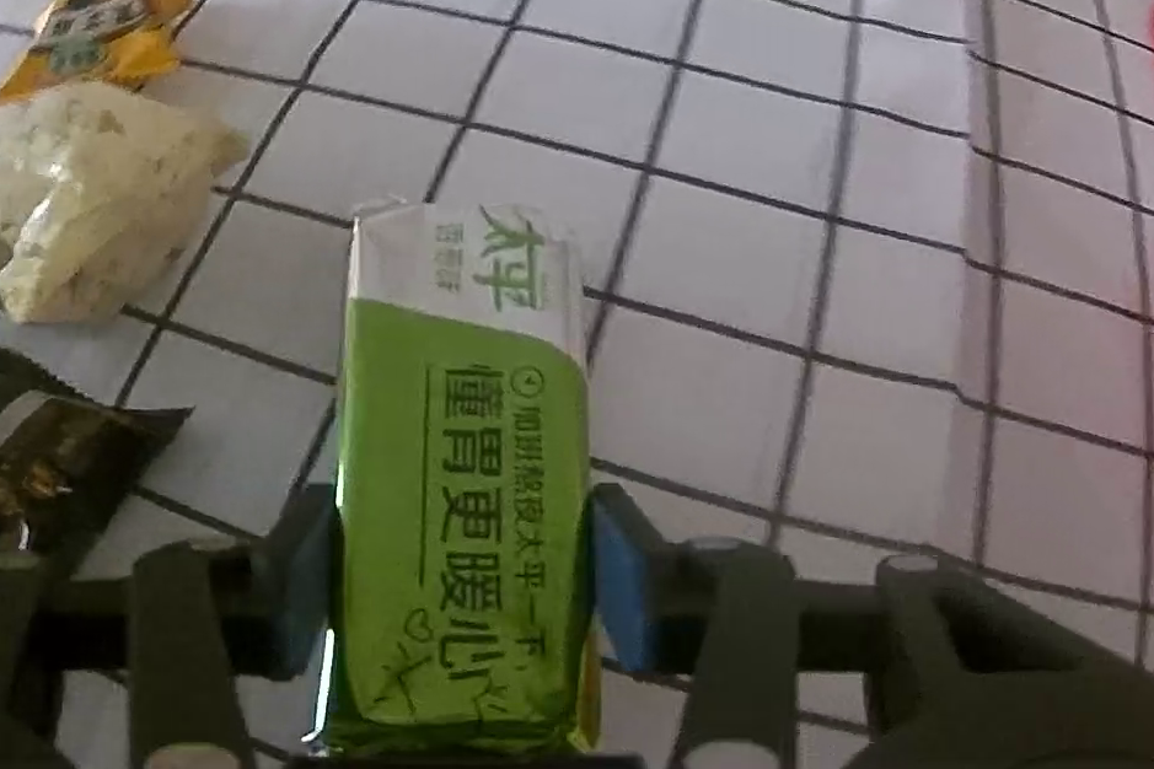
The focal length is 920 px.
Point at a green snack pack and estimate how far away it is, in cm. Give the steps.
Position in the image: (461, 488)
Opposite edges: (338, 476), (586, 487)
Apparent size = sqrt((586 - 338)^2 + (487 - 476)^2) = 248 px
True size: about 3.4 cm
Distance = focal length * true size / apparent size = 920 * 3.4 / 248 = 12.6 cm
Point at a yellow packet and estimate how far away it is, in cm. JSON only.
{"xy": [106, 28], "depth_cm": 22.3}
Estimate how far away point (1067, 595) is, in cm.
15.7
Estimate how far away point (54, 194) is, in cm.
17.3
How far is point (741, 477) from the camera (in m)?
0.18
